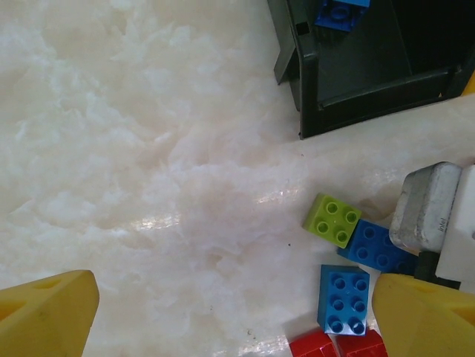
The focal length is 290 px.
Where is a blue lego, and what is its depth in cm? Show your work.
Pixel: (344, 284)
Edges: (340, 334), (345, 266)
Apparent size = √((345 - 340)² + (334 - 266)²) = 68 px
Physical size ≈ 4.9 cm
Depth = focal length × physical size / apparent size = 290 × 4.9 / 68 = 20.9 cm
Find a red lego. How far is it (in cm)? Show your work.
Pixel: (315, 343)
Edges: (290, 343), (332, 343)
Apparent size = 332 - 290 = 42 px
Physical size ≈ 3.2 cm
Depth = focal length × physical size / apparent size = 290 × 3.2 / 42 = 22.1 cm
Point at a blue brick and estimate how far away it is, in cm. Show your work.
Pixel: (338, 15)
Edges: (317, 15), (361, 15)
Apparent size = 361 - 317 = 44 px
Physical size ≈ 3.3 cm
Depth = focal length × physical size / apparent size = 290 × 3.3 / 44 = 21.8 cm
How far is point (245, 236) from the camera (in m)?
0.24
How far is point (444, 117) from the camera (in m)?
0.24
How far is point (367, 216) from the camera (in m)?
0.24
